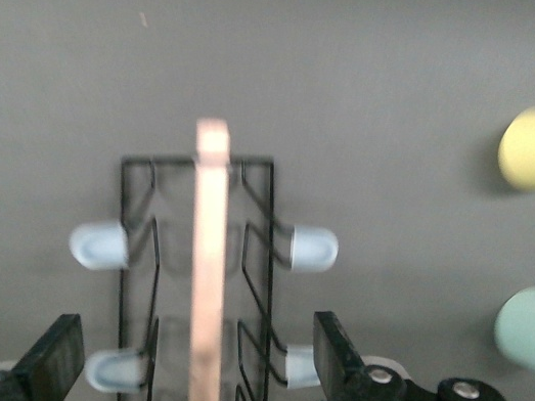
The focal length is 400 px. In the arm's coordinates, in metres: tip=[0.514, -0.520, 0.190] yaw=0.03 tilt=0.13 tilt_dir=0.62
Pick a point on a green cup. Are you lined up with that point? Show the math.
Green cup: at (522, 321)
Where the gripper would land: (189, 256)
Error right in the image ~ 0.307 m
Error up in the image ~ -0.071 m
Image right, in the arm's axes = (cos(yaw), sin(yaw)) = (cos(0.03), sin(0.03)) = (1.000, 0.030)
Image up, in the arm's axes = (-sin(yaw), cos(yaw)) = (-0.030, 1.000)
Move = error right * image right + error up * image up = 0.307 * (1.000, 0.030) + (-0.071) * (-0.030, 1.000) = (0.309, -0.062) m
Target = tip + move = (0.514, -0.520) + (0.309, -0.062) = (0.823, -0.582) m
Length of the move = sqrt(0.309**2 + (-0.062)**2) = 0.315 m
Lined up (within 0.02 m)? 0.315 >= 0.02, so no
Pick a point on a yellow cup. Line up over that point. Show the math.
Yellow cup: at (524, 143)
Where the gripper would land: (189, 256)
Error right in the image ~ 0.308 m
Error up in the image ~ 0.095 m
Image right, in the arm's axes = (cos(yaw), sin(yaw)) = (cos(0.03), sin(0.03)) = (1.000, 0.030)
Image up, in the arm's axes = (-sin(yaw), cos(yaw)) = (-0.030, 1.000)
Move = error right * image right + error up * image up = 0.308 * (1.000, 0.030) + 0.095 * (-0.030, 1.000) = (0.305, 0.104) m
Target = tip + move = (0.514, -0.520) + (0.305, 0.104) = (0.819, -0.416) m
Length of the move = sqrt(0.305**2 + 0.104**2) = 0.322 m
Lined up before the move (within 0.02 m)? 0.322 >= 0.02, so no
